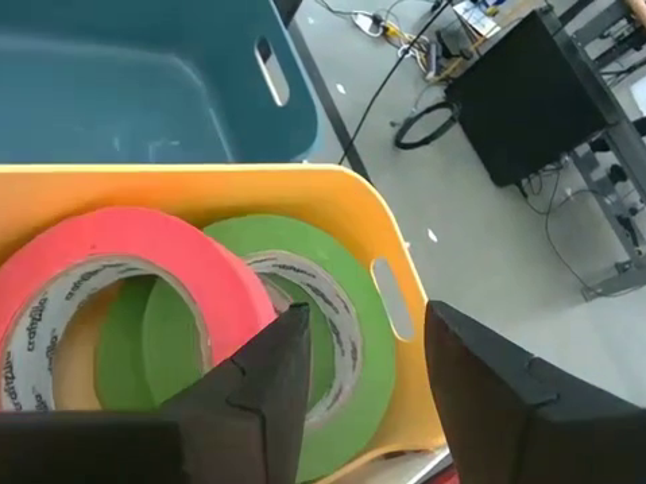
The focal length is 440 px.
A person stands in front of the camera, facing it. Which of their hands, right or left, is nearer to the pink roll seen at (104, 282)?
right
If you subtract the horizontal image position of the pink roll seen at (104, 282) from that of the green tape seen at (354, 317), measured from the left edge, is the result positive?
yes
